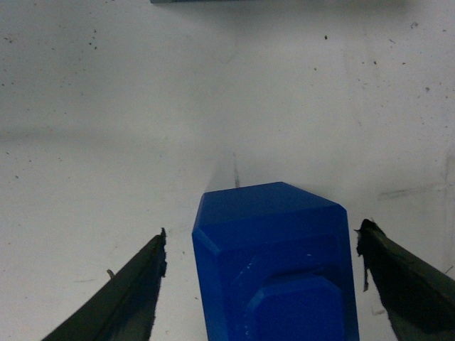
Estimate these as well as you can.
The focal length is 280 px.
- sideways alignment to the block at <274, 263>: right 4 millimeters
